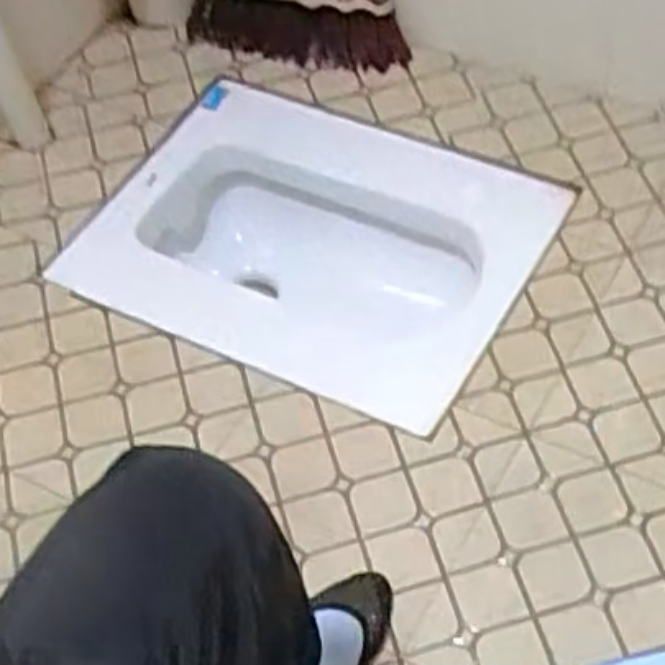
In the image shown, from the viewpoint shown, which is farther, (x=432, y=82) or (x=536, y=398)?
(x=432, y=82)

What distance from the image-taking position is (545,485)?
1.058m

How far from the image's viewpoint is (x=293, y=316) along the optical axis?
53.11 inches

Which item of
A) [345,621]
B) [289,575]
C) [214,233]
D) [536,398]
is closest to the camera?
[289,575]

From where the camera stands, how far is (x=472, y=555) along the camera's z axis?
3.331ft

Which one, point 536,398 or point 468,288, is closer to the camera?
point 536,398

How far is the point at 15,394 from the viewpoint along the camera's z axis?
3.972 ft

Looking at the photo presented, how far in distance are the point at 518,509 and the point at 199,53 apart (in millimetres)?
908

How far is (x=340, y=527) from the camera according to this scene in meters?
1.049

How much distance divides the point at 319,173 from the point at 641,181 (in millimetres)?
448

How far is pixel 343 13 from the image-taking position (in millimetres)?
1520

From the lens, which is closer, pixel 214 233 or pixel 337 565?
pixel 337 565

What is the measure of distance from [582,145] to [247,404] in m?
0.606

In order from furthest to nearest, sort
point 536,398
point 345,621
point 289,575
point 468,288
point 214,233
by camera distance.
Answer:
point 214,233
point 468,288
point 536,398
point 345,621
point 289,575

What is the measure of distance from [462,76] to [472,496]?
2.249 feet

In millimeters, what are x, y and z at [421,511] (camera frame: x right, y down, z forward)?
(96, 193, 1050)

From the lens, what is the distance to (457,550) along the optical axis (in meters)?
1.021

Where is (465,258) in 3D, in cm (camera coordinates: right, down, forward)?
(18.1, -9.4, 136.4)

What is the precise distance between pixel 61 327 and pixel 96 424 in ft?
0.492

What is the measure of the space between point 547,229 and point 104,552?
0.919 meters

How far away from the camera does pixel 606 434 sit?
109.0cm

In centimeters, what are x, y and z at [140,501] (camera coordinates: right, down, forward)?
(-10.2, 9.2, 53.3)

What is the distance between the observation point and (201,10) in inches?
63.09
